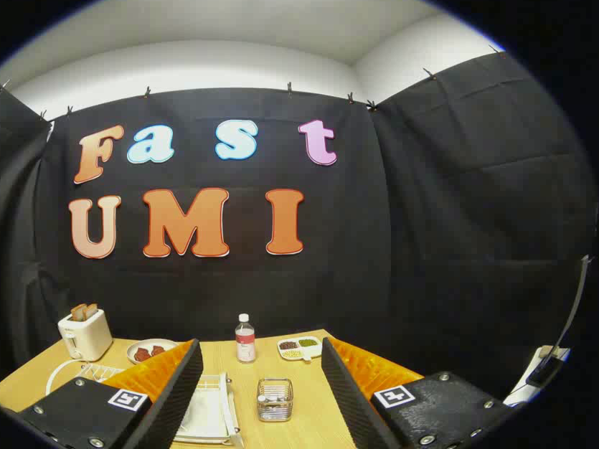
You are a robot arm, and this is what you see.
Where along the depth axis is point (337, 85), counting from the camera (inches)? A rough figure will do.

about 49 in

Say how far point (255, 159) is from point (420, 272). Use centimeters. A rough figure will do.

about 88 cm

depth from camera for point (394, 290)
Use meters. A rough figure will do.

about 0.97 m

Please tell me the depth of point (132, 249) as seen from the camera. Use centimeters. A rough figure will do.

about 74 cm

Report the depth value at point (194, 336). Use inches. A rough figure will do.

about 30 in

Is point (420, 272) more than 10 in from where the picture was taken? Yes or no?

yes

